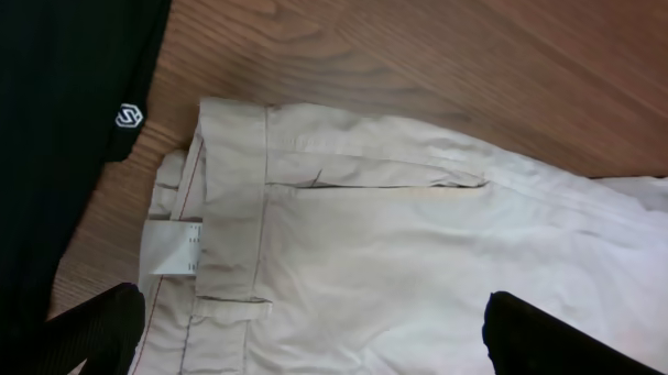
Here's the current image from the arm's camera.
in gripper frame, up/down to the black garment near (63, 43) in millimetres?
up: 49 millimetres

find the forward offset of the black garment near (63, 43) from the fingertips along the approach axis
Report lengths in millimetres.
approx. 180 millimetres

How far should you strafe to line up with the black garment near (63, 43) in millimetres?
left: 169 millimetres

